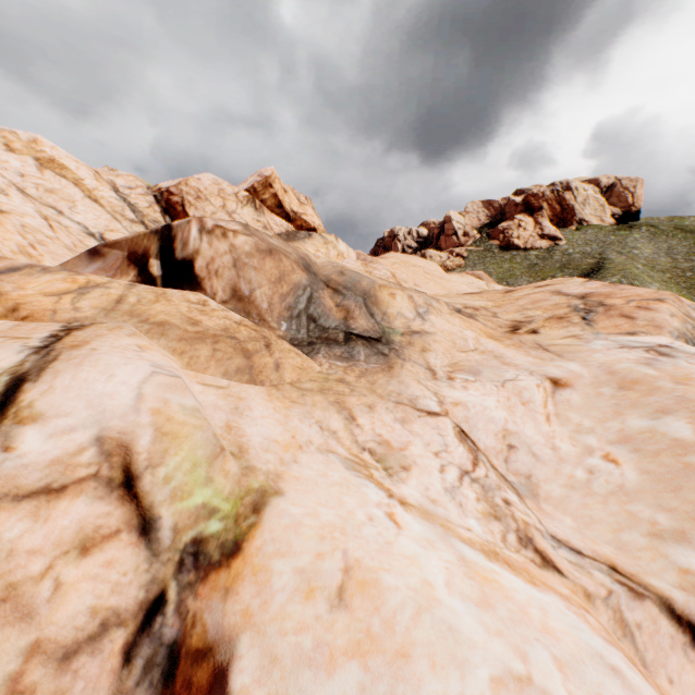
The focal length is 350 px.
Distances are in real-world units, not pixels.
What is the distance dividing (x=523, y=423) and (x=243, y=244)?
8596 millimetres

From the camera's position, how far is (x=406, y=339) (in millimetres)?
11078

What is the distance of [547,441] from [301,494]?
5949mm

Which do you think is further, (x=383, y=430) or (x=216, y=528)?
(x=383, y=430)

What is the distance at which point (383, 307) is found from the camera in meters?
11.9

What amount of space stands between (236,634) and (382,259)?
26.3 metres

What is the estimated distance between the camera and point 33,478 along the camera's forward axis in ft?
12.1

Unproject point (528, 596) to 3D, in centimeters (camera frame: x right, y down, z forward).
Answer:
(220, 302, 423)

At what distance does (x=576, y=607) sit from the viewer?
4316 millimetres

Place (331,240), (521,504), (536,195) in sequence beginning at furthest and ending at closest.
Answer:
(536,195) → (331,240) → (521,504)

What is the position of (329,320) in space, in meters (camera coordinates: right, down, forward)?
(-0.55, -0.82, 10.74)

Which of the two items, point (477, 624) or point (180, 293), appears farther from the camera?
point (180, 293)

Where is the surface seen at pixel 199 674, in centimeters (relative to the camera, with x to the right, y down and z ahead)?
(-146, 324, 345)

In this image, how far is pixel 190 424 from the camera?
4.89 metres

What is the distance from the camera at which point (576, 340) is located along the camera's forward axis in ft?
37.7

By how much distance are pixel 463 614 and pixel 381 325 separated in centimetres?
859

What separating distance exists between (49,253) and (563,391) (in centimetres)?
1632

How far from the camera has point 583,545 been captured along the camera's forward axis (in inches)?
227

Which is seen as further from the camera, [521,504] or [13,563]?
[521,504]

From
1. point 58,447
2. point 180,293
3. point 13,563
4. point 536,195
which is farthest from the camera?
point 536,195

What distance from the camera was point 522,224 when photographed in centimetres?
7782

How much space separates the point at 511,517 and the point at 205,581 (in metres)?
4.60

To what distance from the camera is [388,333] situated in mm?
11055
